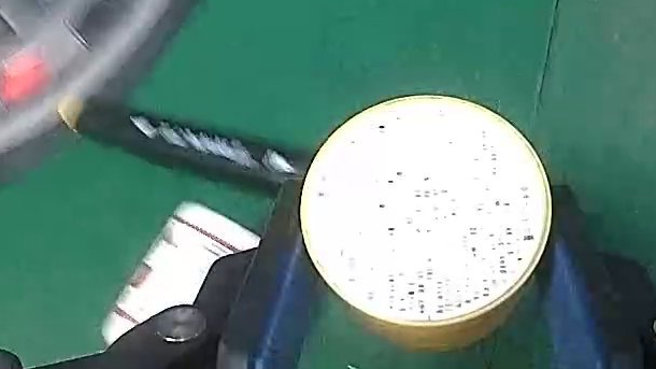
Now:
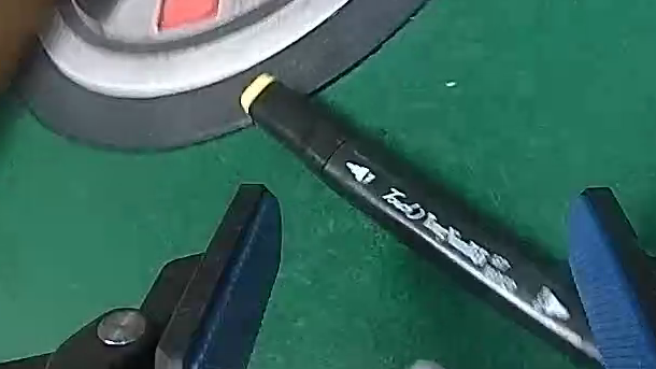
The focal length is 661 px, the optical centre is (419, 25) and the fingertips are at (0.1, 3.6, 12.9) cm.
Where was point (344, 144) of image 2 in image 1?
[148, 128]
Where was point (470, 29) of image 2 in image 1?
[225, 38]
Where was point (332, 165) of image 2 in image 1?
[144, 143]
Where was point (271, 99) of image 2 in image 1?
[89, 116]
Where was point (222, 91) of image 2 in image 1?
[53, 125]
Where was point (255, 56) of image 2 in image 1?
[72, 95]
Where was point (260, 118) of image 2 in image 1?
[85, 132]
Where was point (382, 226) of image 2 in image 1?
[189, 173]
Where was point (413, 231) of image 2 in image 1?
[221, 169]
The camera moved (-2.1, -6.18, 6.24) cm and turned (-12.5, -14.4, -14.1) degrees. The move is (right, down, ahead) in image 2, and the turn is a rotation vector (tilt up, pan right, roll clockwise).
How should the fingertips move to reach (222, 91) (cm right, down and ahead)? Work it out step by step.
Match in image 1: (53, 125)
Lens distortion: noticeable, but triangulation still works here
With the camera's turn undone = (53, 125) rotated by (12.5, 14.4, 14.1) degrees = (250, -86)
Parallax in y = -86 − 91 = -177 px
Pixels from centre = -86 − 25 = -111 px
Depth = (focal length × move down − pixels from centre × move ahead) ÷ parallax = (661 × (-6.18) − (-111) × 6.24) ÷ (-177) = (-4084.98 − (-692.64)) ÷ (-177) = -3392.34 ÷ (-177) = 19.2 cm
Right of the camera ≈ -5.9 cm
Down from the camera ≈ 2.0 cm
From the fingertips = (right, down, depth) − fingertips = (-5.9, 2.0, 19.2) − (0.1, 3.6, 12.9) = (-6.0, -1.6, 6.3) cm
Between the fingers? no
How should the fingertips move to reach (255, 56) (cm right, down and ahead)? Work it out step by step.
Match in image 1: (72, 95)
Lens distortion: noticeable, but triangulation still works here
With the camera's turn undone = (72, 95) rotated by (12.5, 14.4, 14.1) degrees = (270, -110)
Parallax in y = -110 − 56 = -166 px
Pixels from centre = -110 − 25 = -135 px
Depth = (focal length × move down − pixels from centre × move ahead) ÷ parallax = (661 × (-6.18) − (-135) × 6.24) ÷ (-166) = (-4084.98 − (-842.4)) ÷ (-166) = -3242.58 ÷ (-166) = 19.5 cm
Right of the camera ≈ -5.0 cm
Down from the camera ≈ 0.9 cm
From the fingertips = (right, down, depth) − fingertips = (-5.0, 0.9, 19.5) − (0.1, 3.6, 12.9) = (-5.1, -2.7, 6.6) cm
Between the fingers? no
